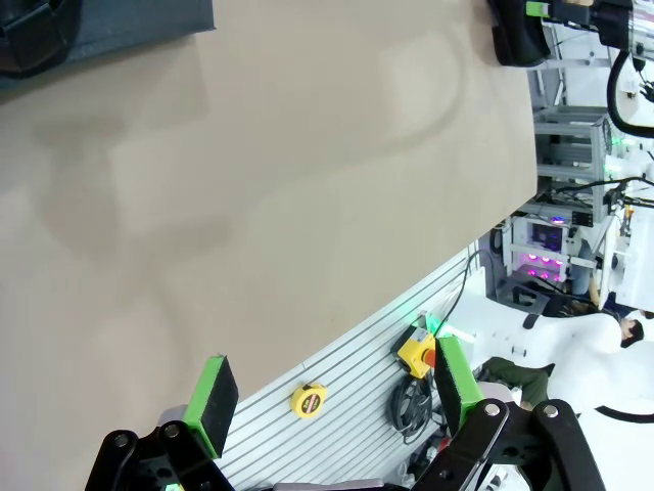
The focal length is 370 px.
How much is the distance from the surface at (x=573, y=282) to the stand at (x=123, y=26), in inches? 116.3 in.
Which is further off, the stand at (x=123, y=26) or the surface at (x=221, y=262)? The surface at (x=221, y=262).
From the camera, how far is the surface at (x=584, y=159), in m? 2.223 m.
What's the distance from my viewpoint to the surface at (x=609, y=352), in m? 0.570 m.
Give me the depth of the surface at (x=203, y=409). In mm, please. 103 mm.
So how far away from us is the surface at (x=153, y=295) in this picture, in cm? 30.5 cm.
